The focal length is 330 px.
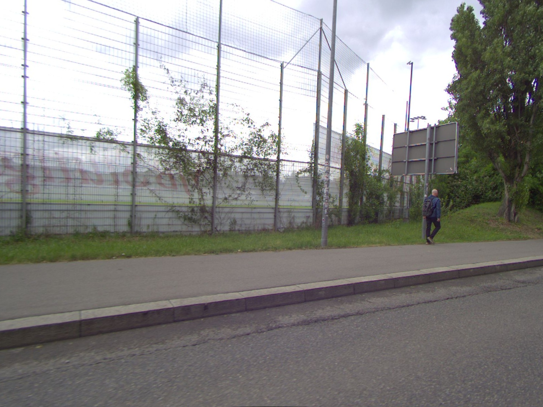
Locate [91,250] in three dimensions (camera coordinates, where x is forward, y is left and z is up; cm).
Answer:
(667, 359, -91)

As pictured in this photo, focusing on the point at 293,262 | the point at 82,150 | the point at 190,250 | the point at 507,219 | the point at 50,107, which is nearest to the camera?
the point at 293,262

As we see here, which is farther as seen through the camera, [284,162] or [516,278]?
[284,162]

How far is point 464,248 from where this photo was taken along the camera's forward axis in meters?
10.1

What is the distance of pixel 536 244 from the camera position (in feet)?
38.4

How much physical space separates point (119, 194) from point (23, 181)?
2195 mm

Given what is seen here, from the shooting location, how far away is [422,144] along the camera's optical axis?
13507mm

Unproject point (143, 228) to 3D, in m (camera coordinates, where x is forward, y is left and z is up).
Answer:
(9.93, 3.80, -0.70)

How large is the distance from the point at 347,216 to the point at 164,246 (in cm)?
1066

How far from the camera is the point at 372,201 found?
60.7ft

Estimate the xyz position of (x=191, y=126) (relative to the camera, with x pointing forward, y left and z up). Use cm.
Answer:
(1068, 254, 238)

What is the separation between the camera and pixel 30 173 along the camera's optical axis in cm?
830

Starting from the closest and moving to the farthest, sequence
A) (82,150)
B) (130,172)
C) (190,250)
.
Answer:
(190,250) < (82,150) < (130,172)

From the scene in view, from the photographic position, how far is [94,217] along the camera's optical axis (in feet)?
30.1

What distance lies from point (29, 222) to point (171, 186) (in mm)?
3693

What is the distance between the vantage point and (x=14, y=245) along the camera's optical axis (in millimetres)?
7786

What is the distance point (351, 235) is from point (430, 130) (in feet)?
18.3

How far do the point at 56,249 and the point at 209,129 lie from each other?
19.0 feet

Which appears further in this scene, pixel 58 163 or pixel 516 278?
pixel 58 163

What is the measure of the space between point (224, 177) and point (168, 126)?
7.80 ft

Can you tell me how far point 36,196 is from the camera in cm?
838

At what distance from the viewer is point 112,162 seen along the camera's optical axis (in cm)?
934
